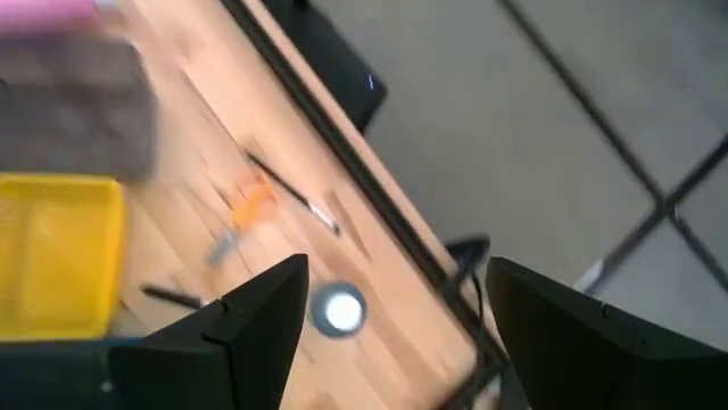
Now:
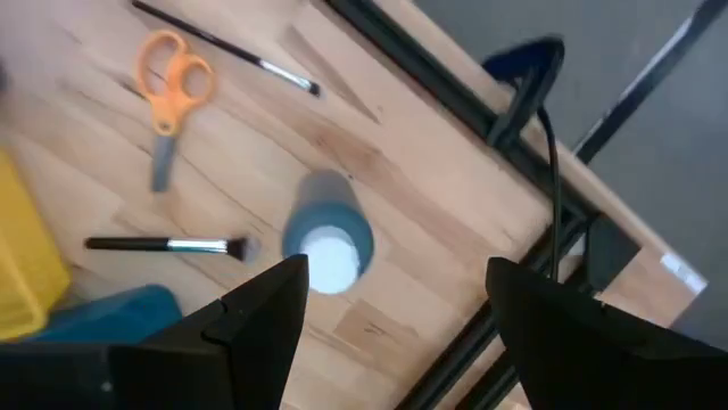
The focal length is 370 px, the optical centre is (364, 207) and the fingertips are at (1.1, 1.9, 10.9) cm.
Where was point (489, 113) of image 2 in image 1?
[443, 274]
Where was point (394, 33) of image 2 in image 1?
[395, 213]
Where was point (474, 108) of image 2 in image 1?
[435, 269]
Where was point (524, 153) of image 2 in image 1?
[463, 305]
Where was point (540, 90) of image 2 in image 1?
[472, 265]
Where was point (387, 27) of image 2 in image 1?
[392, 209]
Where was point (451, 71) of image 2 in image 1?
[425, 243]
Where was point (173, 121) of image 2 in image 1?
[242, 223]
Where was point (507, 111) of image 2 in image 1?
[454, 275]
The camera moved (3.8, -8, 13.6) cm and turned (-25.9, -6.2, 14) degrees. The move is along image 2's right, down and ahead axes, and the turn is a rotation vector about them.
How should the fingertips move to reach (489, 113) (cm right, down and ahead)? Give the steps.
Match in image 1: (443, 274)
Lens distortion: small
With the camera's turn undone = (443, 274) rotated by (25.9, 6.2, -14) degrees = (483, 76)
Shift in y = 76 - 113 = -37 px
Pixels from centre = 76 - 207 = -131 px
Depth = (focal length × move down - pixels from centre × move ahead) / shift = (370 × (-8) - (-131) × 13.6) / (-37) = (-2960 - (-1781.6)) / (-37) = -1178.4 / (-37) = 31.8 cm
Right of the camera = (x - centre x) × depth / focal length = (489 - 364) × 31.8 / 370 = 10.7 cm
Down from the camera = (y - centre y) × depth / focal length = (113 - 207) × 31.8 / 370 = -8.1 cm
From the fingertips = (right, down, depth) - fingertips = (10.7, -8.1, 31.8) - (1.1, 1.9, 10.9) = (9.6, -10.0, 20.9) cm
If I closed now, would that point be between the fingertips? no
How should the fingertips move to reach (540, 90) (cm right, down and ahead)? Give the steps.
Match in image 1: (472, 265)
Lens distortion: small
With the camera's turn undone = (472, 265) rotated by (25.9, 6.2, -14) degrees = (514, 58)
Shift in y = 58 - 90 = -32 px
Pixels from centre = 58 - 207 = -149 px
Depth = (focal length × move down - pixels from centre × move ahead) / shift = (370 × (-8) - (-149) × 13.6) / (-32) = (-2960 - (-2026.4)) / (-32) = -933.6 / (-32) = 29.2 cm
Right of the camera ≈ 14.0 cm
Down from the camera ≈ -9.3 cm
From the fingertips = (right, down, depth) - fingertips = (14.0, -9.3, 29.2) - (1.1, 1.9, 10.9) = (12.9, -11.2, 18.3) cm
If I closed now, would that point be between the fingertips? no
